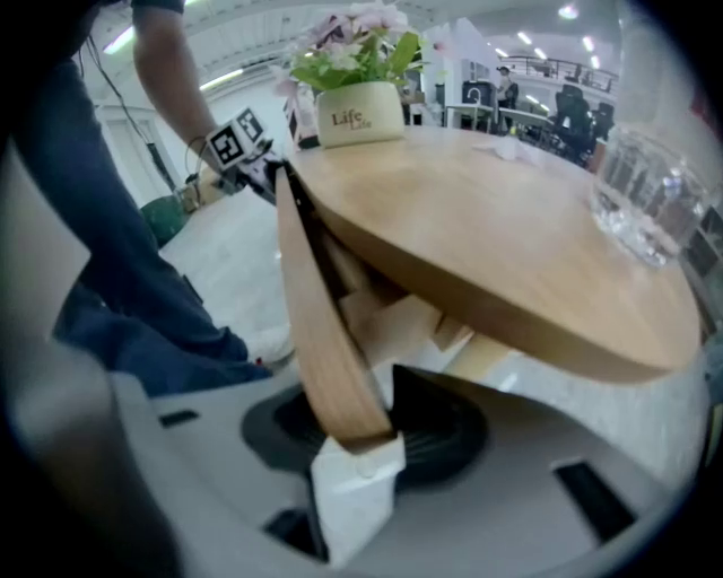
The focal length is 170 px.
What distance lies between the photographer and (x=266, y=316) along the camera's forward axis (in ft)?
2.003

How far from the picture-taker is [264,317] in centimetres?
60.7

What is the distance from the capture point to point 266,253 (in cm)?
87.7

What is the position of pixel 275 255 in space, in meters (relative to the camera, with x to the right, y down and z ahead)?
(-0.491, -0.160, 0.847)

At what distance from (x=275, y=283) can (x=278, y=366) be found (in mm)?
384

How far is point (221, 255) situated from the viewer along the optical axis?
3.200 ft

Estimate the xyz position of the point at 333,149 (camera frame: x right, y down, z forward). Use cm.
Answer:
(-4.6, -19.3, 20.2)

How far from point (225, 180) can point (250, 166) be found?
5.9cm

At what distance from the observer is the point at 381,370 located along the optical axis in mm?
450

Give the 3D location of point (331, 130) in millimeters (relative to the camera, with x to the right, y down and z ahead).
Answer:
(-47, -209, 180)

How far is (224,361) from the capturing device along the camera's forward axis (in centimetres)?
32.3

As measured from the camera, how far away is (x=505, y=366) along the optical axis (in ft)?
1.291

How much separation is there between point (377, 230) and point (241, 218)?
182.4cm

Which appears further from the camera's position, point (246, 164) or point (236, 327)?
point (236, 327)

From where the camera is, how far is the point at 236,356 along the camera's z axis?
0.380 metres

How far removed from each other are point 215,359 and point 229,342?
0.070 metres

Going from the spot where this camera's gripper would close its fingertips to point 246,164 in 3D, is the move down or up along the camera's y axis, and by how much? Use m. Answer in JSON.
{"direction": "up", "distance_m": 0.260}

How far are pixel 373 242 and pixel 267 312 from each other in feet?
2.232

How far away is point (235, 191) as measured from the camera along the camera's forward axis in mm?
262

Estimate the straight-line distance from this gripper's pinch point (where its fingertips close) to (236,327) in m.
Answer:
0.730

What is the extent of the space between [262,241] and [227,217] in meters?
1.083
